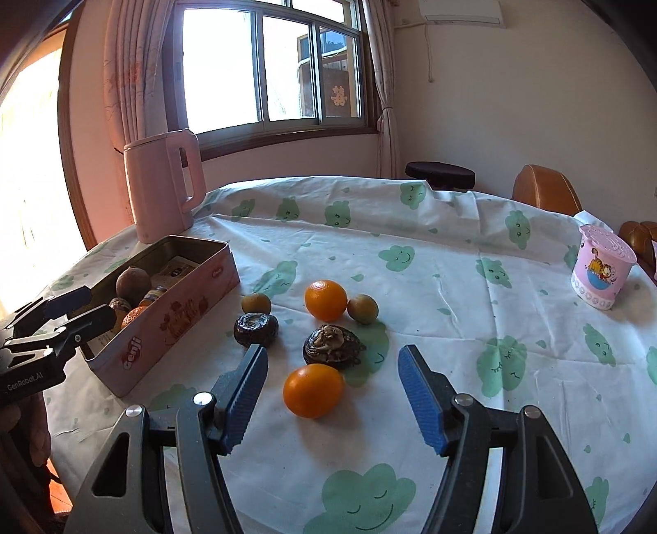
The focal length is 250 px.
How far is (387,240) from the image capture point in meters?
0.34

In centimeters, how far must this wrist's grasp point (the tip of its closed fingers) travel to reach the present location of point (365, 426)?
5.8

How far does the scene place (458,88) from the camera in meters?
1.55

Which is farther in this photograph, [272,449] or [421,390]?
[272,449]

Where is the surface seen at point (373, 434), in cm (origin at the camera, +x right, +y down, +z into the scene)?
(2.6, 9.4, 13.5)

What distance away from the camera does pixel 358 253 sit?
319mm

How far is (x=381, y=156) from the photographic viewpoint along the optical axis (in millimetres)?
2102

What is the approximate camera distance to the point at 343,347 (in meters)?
0.17

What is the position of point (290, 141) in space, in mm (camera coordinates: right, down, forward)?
(-262, -899, 1401)

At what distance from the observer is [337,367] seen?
0.17 m

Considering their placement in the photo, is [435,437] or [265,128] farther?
[265,128]

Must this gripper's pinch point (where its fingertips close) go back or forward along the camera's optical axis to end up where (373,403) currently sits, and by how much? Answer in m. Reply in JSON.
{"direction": "forward", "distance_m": 0.025}

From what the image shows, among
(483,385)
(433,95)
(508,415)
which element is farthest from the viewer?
(433,95)

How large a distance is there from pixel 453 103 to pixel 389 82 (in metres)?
0.62

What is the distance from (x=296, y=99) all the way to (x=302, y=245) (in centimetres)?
164.9

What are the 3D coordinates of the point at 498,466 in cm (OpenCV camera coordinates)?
(10.2, 11.2, 9.7)

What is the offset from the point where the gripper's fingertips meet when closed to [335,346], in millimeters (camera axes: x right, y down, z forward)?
(2, 7, 43)

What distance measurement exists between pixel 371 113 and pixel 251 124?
125.0 centimetres

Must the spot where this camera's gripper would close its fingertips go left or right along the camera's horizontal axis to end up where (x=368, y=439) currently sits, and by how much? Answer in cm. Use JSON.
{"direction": "right", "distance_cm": 2.1}

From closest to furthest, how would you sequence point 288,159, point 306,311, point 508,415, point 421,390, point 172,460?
point 508,415
point 421,390
point 172,460
point 306,311
point 288,159

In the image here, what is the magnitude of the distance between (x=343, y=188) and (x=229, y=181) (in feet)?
3.49

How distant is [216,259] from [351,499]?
241 mm

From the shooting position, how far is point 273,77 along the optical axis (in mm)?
1197

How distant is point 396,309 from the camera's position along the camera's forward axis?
0.23 meters

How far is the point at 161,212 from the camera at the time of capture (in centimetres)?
40.0

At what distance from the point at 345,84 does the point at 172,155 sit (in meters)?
2.03
